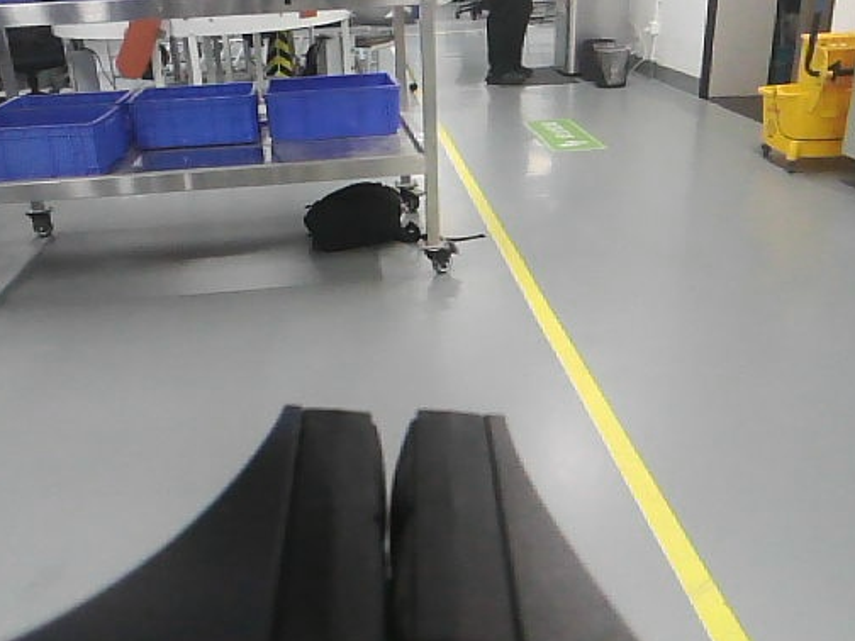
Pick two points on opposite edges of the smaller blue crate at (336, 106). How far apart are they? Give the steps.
Real size ≈ 44.1 cm
Edge pixels: (269, 110), (399, 103)
Apparent size = √((399 - 269)² + (110 - 103)²) = 130 px
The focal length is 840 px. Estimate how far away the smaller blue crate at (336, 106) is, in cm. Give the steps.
Distance from the camera = focal length × real size / apparent size = 840 × 44.1 / 130 = 285.0 cm
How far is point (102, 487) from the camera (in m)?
1.660
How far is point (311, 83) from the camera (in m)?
3.020
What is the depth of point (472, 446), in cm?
10.1
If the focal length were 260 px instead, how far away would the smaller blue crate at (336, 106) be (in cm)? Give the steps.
Distance from the camera = focal length × real size / apparent size = 260 × 44.1 / 130 = 88.2 cm
